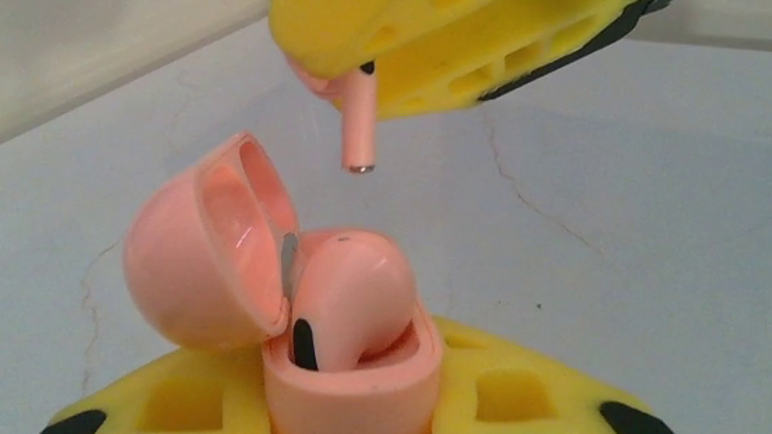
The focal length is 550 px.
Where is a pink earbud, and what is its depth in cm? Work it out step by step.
Position in the image: (357, 290)
Edges: (292, 301), (416, 301)
Size in the image = 416 - 292 = 124 px
Real size ≈ 1.5 cm
Distance from the camera = focal length * real size / size in the image = 550 * 1.5 / 124 = 6.7 cm
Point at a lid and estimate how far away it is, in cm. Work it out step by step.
Position in the image: (207, 241)
Edges: (172, 180), (266, 337)
Size in the image = sqrt((266 - 172)^2 + (337 - 180)^2) = 183 px
Real size ≈ 2.0 cm
Distance from the camera = focal length * real size / size in the image = 550 * 2.0 / 183 = 6.0 cm
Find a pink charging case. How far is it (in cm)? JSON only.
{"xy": [204, 270], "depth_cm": 5.5}
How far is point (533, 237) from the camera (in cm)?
30.5
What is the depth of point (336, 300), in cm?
6.4
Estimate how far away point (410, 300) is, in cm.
6.7
